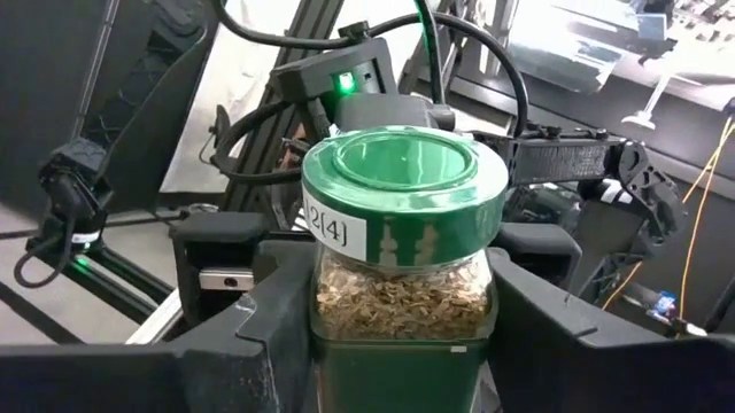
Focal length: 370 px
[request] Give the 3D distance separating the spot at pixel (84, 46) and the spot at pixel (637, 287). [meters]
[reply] Around 4.629 meters, point to point.
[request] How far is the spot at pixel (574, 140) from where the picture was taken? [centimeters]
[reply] Approximately 31.6 centimeters.
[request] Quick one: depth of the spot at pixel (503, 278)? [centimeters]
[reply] Its depth is about 8.3 centimeters.
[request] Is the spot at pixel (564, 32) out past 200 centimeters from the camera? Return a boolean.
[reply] true
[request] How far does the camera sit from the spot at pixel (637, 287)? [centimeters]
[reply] It's roughly 354.3 centimeters from the lens.
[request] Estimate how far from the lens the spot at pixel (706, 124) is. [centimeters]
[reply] Depth: 352.7 centimeters.
